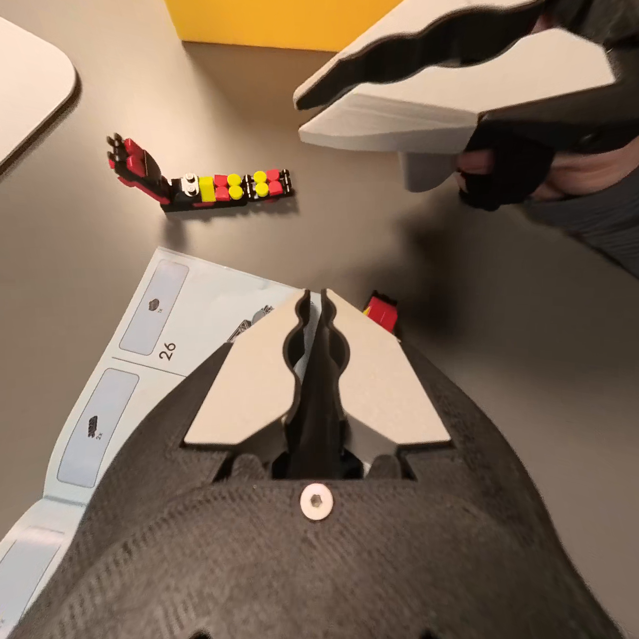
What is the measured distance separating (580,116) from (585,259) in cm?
16.6

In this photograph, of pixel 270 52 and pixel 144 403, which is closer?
pixel 144 403

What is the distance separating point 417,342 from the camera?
0.557 ft

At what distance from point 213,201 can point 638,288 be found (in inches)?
12.24

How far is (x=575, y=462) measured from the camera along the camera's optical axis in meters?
0.168

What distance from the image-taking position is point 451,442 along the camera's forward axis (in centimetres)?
6.5

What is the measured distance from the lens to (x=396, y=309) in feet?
0.518

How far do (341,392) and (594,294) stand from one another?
0.232 meters

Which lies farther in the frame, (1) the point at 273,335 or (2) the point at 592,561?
(2) the point at 592,561

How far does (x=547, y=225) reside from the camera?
0.665 ft

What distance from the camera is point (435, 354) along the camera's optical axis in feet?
0.557

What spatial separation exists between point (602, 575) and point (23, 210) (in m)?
0.394

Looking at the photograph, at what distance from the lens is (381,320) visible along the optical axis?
14.9cm

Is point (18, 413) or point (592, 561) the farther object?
point (592, 561)

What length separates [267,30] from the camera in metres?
0.187

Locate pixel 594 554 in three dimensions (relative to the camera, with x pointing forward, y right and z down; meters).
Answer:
(0.158, 0.162, 0.138)

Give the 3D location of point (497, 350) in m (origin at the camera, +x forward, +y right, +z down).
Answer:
(0.176, 0.117, 0.020)
